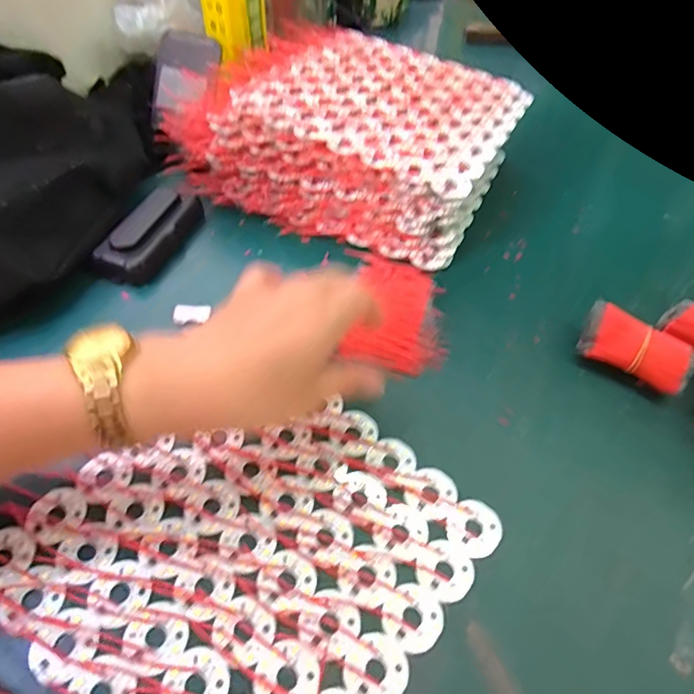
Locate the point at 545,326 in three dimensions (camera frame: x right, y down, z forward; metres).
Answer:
(0.157, -0.016, 0.389)

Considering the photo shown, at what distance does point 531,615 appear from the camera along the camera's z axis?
10.18 inches

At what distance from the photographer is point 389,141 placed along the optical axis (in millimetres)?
405

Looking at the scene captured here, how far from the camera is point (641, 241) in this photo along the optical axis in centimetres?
46.4

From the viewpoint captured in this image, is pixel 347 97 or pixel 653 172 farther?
pixel 653 172

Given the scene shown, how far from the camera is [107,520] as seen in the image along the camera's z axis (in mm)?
280

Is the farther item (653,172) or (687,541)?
(653,172)

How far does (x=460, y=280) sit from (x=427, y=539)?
22.0 centimetres

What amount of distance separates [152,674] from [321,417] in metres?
0.163

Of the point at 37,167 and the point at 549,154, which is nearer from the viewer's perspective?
the point at 37,167

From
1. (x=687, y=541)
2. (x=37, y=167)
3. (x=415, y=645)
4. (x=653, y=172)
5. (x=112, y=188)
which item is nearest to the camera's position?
(x=415, y=645)

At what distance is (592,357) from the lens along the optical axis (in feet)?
1.178

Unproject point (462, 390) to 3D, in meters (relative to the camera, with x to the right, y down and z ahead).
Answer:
(0.081, 0.031, 0.344)

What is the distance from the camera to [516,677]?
0.242m

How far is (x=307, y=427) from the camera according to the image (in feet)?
1.058

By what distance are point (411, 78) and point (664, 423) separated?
38.3cm

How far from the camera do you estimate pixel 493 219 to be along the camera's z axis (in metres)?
0.468

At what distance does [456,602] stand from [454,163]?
0.316m

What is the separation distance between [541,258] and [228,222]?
284 mm

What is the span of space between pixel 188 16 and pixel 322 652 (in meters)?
0.589

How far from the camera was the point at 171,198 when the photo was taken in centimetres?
42.5

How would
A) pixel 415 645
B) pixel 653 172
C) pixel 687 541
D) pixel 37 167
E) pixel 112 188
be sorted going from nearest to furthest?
pixel 415 645 < pixel 687 541 < pixel 37 167 < pixel 112 188 < pixel 653 172

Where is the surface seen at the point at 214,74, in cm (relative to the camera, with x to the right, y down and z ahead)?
(-12.4, -25.5, 45.9)
